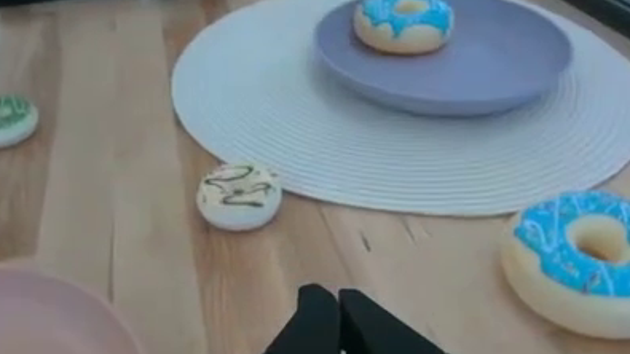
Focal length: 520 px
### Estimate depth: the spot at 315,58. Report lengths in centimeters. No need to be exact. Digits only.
46

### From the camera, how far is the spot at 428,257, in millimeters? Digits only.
280

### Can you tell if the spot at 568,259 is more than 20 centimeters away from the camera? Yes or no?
Yes.

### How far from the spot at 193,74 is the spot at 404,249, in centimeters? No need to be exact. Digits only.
25

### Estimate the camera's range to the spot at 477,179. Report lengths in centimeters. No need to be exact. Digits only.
33

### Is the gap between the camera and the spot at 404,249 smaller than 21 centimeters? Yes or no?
No.

